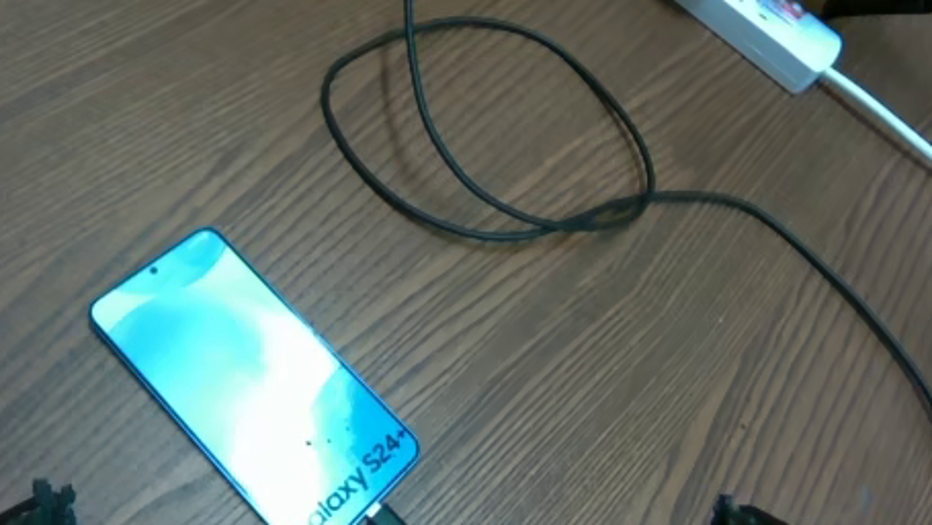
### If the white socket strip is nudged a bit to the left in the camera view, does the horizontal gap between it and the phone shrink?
Yes

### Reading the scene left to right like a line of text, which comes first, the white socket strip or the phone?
The phone

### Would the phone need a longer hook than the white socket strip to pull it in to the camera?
No

